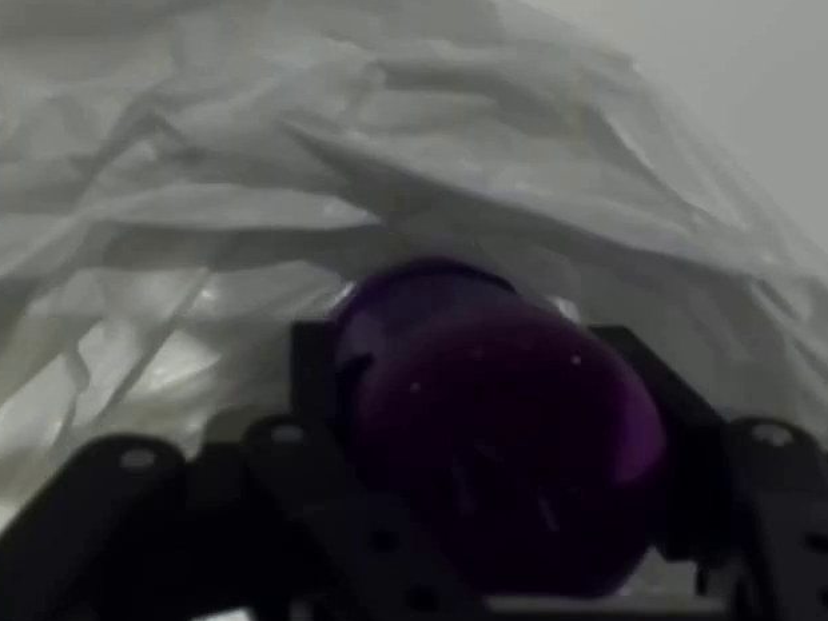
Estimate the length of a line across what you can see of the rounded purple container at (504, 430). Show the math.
Real span ≈ 5.8 cm
Opposite edges: (362, 292), (638, 559)
Span in the image = √((638 - 362)² + (559 - 292)²) = 384 px
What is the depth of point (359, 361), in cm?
14.4
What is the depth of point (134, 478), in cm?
11.3
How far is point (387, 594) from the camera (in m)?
0.09
